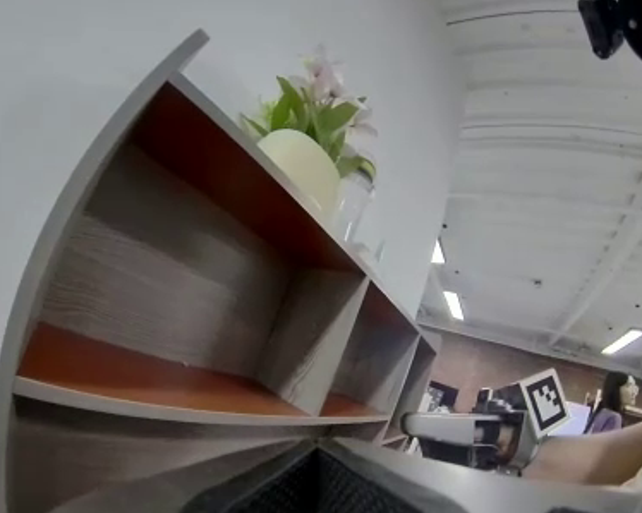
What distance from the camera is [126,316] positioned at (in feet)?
0.738

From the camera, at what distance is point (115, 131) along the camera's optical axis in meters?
0.123

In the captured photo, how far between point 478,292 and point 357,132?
4183 mm

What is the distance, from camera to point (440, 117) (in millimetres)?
984

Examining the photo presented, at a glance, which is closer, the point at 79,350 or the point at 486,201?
the point at 79,350

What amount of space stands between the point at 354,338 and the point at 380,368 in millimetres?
93

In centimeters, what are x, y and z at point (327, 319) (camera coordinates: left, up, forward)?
(-0.9, -8.6, 34.5)

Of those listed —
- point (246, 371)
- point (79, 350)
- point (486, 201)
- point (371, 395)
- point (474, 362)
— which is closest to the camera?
point (79, 350)

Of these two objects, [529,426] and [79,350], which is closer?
[79,350]

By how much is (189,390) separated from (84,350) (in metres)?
0.101

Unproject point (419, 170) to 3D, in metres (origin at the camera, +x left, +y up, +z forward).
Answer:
(-0.315, 0.282, 0.824)

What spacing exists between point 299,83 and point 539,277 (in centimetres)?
358.9

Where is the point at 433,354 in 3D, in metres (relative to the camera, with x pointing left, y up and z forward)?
(-0.356, -0.292, 0.736)

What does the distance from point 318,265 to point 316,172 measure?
14.4cm

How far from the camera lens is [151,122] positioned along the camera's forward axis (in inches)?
7.38

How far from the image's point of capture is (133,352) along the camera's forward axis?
0.219m

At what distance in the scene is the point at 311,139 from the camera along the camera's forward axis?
0.924ft

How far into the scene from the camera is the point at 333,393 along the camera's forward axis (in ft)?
1.748

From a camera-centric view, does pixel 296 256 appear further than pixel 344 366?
No

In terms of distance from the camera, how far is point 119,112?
0.406 feet

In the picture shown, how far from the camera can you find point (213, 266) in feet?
1.020

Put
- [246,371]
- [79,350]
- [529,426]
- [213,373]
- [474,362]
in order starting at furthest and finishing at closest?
[474,362], [246,371], [213,373], [529,426], [79,350]

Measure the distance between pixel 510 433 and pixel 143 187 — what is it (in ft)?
1.508
